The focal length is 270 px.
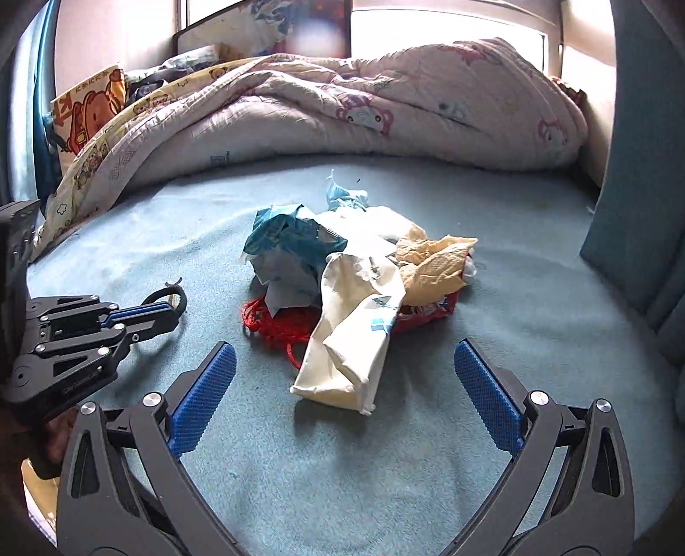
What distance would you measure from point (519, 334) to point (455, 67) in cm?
40.8

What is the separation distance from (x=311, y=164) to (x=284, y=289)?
0.33 metres

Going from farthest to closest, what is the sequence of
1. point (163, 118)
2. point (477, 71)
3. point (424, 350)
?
point (163, 118) → point (477, 71) → point (424, 350)

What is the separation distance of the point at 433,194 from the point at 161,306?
328 mm

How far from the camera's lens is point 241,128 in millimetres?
413

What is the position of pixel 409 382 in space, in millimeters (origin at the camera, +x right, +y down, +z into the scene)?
(39, 61, 144)

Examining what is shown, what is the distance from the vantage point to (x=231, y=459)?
111 millimetres

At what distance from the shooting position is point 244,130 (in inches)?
16.34

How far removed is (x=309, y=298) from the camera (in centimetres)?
17.9

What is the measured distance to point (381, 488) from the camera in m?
0.10

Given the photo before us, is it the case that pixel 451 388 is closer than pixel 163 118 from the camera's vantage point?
Yes

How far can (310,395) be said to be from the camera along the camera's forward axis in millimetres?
129

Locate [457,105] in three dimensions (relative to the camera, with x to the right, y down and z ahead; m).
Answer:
(0.182, -0.272, 0.328)

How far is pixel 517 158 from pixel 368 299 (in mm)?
426

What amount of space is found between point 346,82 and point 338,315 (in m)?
0.51

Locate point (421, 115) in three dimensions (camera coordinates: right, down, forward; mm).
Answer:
(130, -267, 367)

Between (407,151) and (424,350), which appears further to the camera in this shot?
(407,151)

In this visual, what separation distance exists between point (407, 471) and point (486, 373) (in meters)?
0.07

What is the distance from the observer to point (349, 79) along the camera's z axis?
446 millimetres

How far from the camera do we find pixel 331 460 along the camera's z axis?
0.371 ft

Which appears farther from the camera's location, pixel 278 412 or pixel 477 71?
pixel 477 71

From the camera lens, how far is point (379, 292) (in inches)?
5.30

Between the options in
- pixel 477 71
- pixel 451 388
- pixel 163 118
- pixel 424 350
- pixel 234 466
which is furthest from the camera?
pixel 163 118
